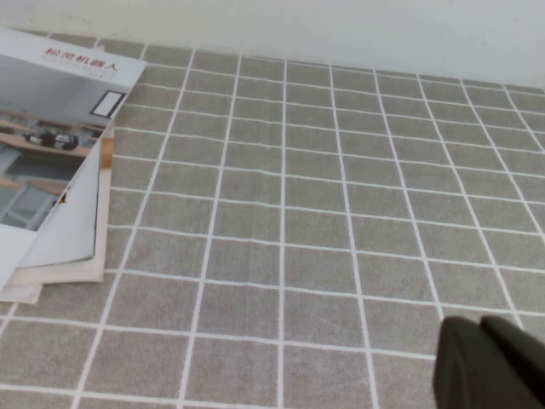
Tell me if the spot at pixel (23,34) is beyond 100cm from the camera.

no

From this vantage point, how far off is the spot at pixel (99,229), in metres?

around 0.325m

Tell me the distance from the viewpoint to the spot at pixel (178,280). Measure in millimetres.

around 311mm

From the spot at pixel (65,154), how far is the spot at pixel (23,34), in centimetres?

around 18.2cm

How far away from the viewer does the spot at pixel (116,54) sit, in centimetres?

around 51.5cm

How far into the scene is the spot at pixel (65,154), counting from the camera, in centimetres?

around 37.0cm

